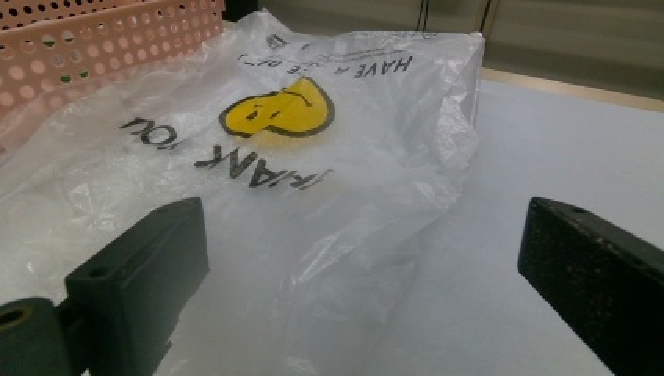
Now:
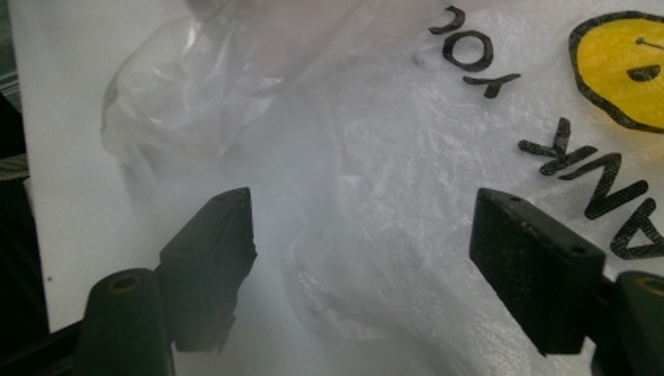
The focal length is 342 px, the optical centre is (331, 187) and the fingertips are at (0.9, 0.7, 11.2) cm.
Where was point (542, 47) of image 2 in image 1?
[204, 122]
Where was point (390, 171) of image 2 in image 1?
[109, 205]
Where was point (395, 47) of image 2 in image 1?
[107, 147]
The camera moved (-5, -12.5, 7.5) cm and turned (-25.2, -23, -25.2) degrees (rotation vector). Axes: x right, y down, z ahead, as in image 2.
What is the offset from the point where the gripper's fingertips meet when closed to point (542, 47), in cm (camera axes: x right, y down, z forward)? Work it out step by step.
Same point in image 1: (204, 122)
Lens distortion: small
Without the rotation = (204, 122) rotated by (25.2, 23, 25.2) degrees = (416, -78)
Parallax in x = 416 − 542 = -126 px
Pixels from centre = 416 − 331 = 85 px
Depth = (focal length × move right − pixels from centre × move ahead) ÷ parallax = (342 × (-5) − 85 × 7.5) ÷ (-126) = (-1710 − 637.5) ÷ (-126) = -2347.5 ÷ (-126) = 18.6 cm
Right of the camera ≈ 11.6 cm
Down from the camera ≈ -7.7 cm
From the fingertips = (right, down, depth) − fingertips = (11.6, -7.7, 18.6) − (0.9, 0.7, 11.2) = (10.7, -8.4, 7.4) cm
Would closing now pinch that exact spot? no
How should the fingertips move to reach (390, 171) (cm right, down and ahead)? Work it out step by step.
Same point in image 1: (109, 205)
Lens distortion: small
Without the rotation = (109, 205) rotated by (25.2, 23, 25.2) degrees = (299, -8)
Parallax in y = -8 − 171 = -179 px
Pixels from centre = -8 − 187 = -195 px
Depth = (focal length × move down − pixels from centre × move ahead) ÷ parallax = (342 × (-12.5) − (-195) × 7.5) ÷ (-179) = (-4275 − (-1462.5)) ÷ (-179) = -2812.5 ÷ (-179) = 15.7 cm
Right of the camera = (x − centre x) × depth ÷ focal length = (390 − 331) × 15.7 ÷ 342 = 2.7 cm
Down from the camera = (y − centre y) × depth ÷ focal length = (171 − 187) × 15.7 ÷ 342 = -0.7 cm
From the fingertips = (right, down, depth) − fingertips = (2.7, -0.7, 15.7) − (0.9, 0.7, 11.2) = (1.8, -1.4, 4.5) cm
Would closing now pinch that exact spot? no
